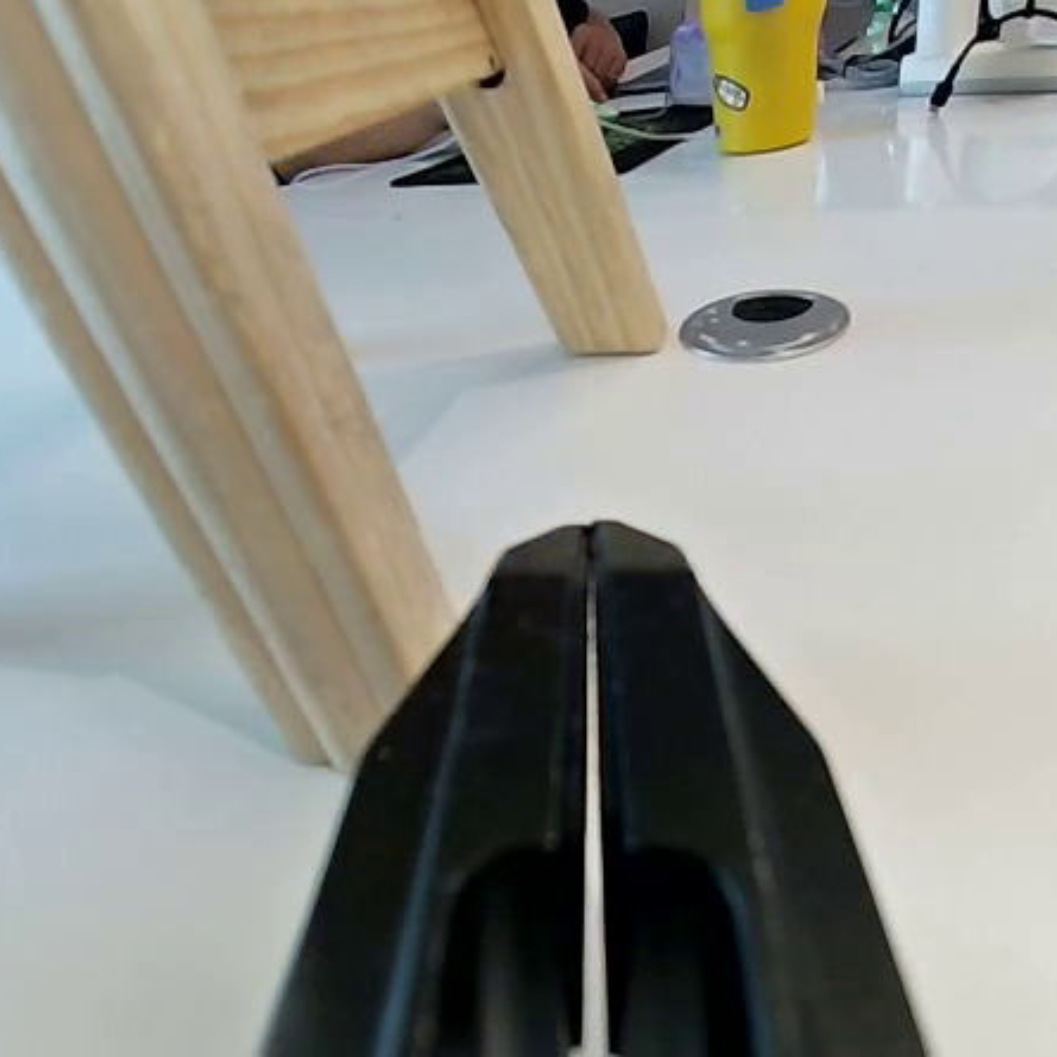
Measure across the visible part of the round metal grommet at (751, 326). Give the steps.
Actual size: about 5.8 cm
Edge pixels: (680, 326), (846, 326)
Size in pixels = 846 - 680 = 166 px
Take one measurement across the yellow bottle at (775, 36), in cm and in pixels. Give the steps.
Actual size: about 7.6 cm
Edge pixels: (704, 36), (820, 36)
Size in pixels = 820 - 704 = 116 px
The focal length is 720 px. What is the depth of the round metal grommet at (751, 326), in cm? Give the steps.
Depth = focal length * actual size / size in pixels = 720 * 5.8 / 166 = 25.2 cm
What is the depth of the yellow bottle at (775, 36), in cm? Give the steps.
Depth = focal length * actual size / size in pixels = 720 * 7.6 / 116 = 47.2 cm
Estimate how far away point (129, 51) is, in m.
0.083
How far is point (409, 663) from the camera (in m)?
0.122
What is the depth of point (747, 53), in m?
0.473
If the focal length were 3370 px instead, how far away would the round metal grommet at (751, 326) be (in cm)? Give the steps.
Depth = focal length * actual size / size in pixels = 3370 * 5.8 / 166 = 117.7 cm
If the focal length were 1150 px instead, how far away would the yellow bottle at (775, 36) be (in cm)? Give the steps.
Depth = focal length * actual size / size in pixels = 1150 * 7.6 / 116 = 75.3 cm
